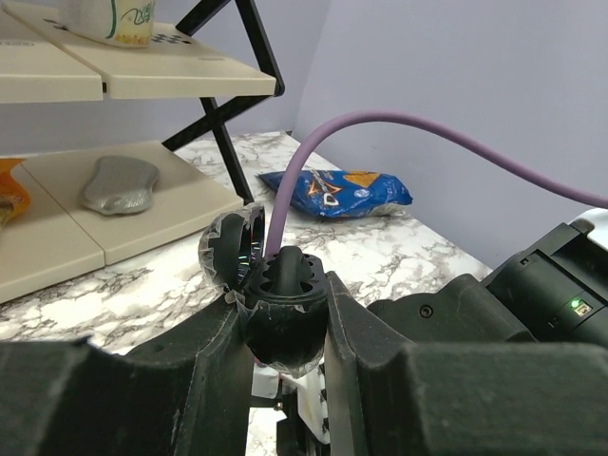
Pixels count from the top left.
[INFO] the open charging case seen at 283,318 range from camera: 9 centimetres
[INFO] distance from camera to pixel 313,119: 100 centimetres
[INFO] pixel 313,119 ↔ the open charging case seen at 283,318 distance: 97 centimetres
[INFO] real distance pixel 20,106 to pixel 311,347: 66 centimetres
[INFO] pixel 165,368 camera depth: 5 centimetres
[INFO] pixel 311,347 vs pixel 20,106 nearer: pixel 311,347
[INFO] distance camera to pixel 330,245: 64 centimetres
